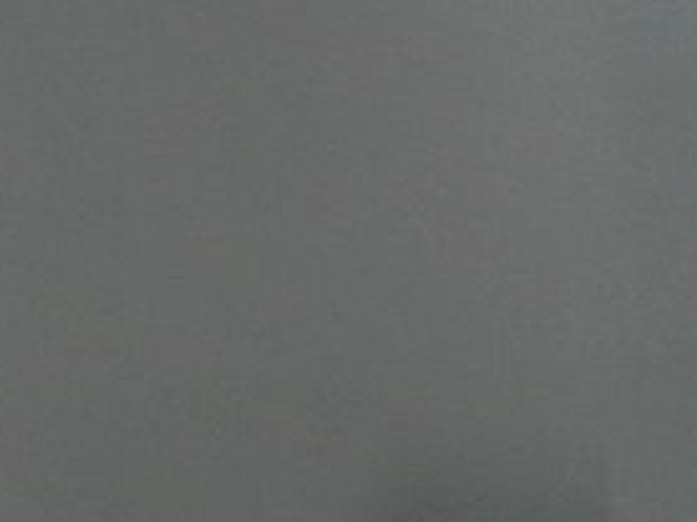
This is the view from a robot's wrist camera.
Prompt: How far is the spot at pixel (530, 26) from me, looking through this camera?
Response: about 14 in

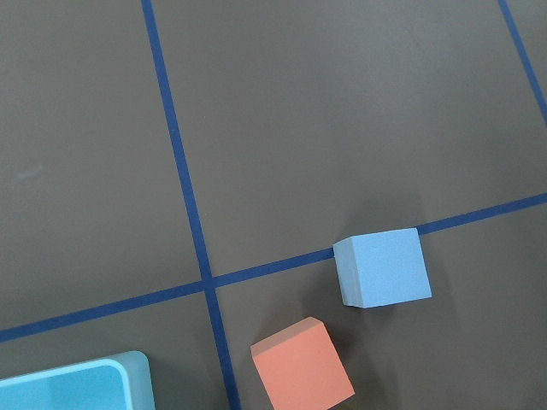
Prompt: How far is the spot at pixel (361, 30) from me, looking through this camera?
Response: about 17 in

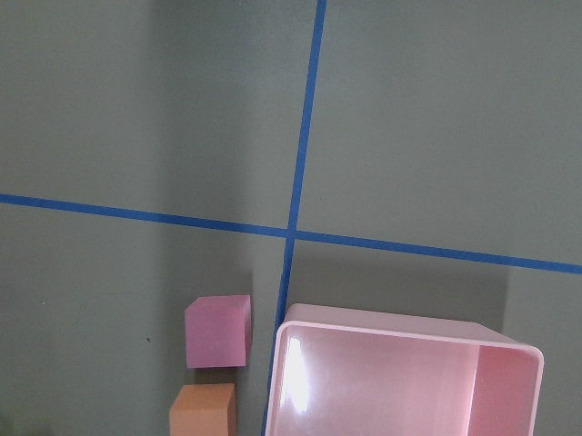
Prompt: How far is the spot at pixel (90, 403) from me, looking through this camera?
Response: about 19 in

